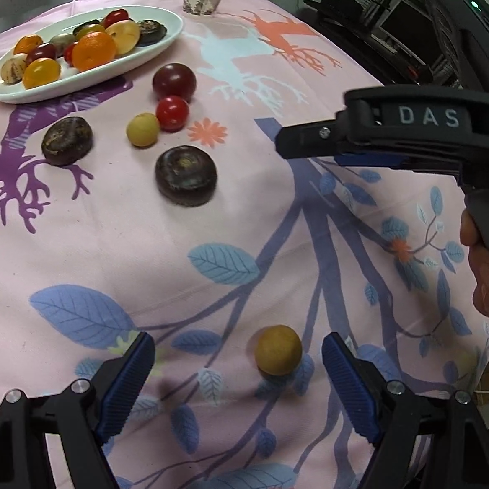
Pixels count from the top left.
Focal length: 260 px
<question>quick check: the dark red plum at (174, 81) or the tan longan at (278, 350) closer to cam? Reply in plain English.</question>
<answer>Of the dark red plum at (174, 81) and the tan longan at (278, 350), the shallower in depth is the tan longan.</answer>
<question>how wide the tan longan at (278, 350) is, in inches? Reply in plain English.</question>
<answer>The tan longan at (278, 350) is roughly 1.1 in across.</answer>
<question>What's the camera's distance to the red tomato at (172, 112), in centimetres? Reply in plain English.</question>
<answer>From the lens, the red tomato at (172, 112) is about 16.8 cm away.</answer>
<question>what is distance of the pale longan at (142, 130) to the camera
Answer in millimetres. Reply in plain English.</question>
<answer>The pale longan at (142, 130) lies at roughly 159 mm from the camera.</answer>
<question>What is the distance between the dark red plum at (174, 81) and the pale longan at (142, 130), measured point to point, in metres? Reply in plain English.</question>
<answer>The straight-line distance between the dark red plum at (174, 81) and the pale longan at (142, 130) is 0.054 m.</answer>
